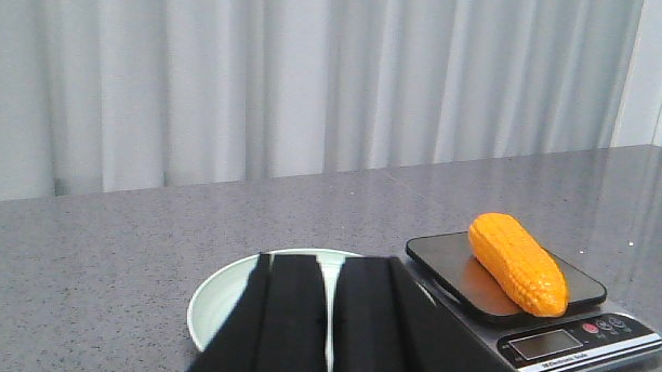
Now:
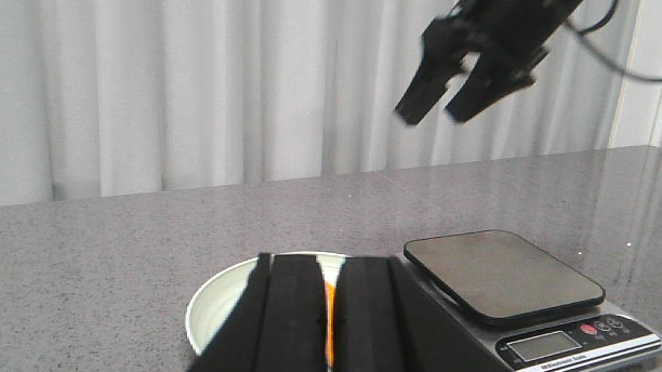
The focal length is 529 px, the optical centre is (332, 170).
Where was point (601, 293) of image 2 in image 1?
[603, 292]
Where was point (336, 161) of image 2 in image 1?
[338, 159]
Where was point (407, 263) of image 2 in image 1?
[408, 261]
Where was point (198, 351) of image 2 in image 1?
[200, 348]
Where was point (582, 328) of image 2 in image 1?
[584, 326]
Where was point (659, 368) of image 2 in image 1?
[660, 367]
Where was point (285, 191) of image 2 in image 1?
[286, 188]
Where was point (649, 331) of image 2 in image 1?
[650, 330]
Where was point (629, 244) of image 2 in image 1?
[630, 244]
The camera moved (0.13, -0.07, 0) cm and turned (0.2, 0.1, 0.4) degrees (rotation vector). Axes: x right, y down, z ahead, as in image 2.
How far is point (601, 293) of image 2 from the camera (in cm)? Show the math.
Same point in image 1: (603, 292)
Lens distortion: small
Corrected for the turn = (603, 292) rotated by (-0.2, -0.1, -0.4) degrees = (603, 292)
Shift in x = 603 - 601 = 2 px, too small to triangulate
Estimated depth ~ 44.8 cm
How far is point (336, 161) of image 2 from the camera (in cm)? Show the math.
Same point in image 1: (338, 159)
Lens distortion: small
Corrected for the turn = (338, 159) rotated by (-0.2, -0.1, -0.4) degrees = (337, 161)
Shift in x = 337 - 336 = 1 px, too small to triangulate
Estimated depth ~ 86.3 cm
